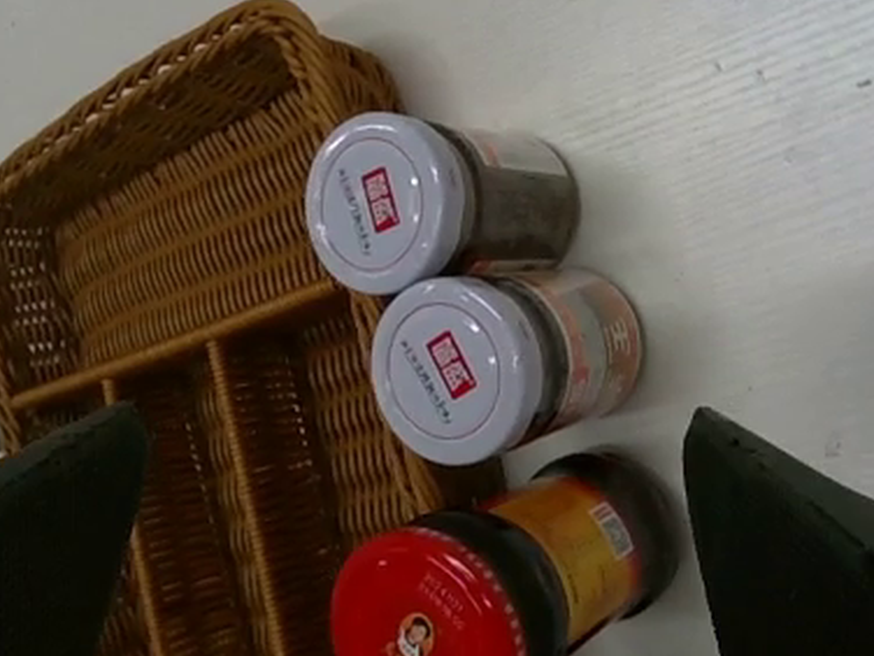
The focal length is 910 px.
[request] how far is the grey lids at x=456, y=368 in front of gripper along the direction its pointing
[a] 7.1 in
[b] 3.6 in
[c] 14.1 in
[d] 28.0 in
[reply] b
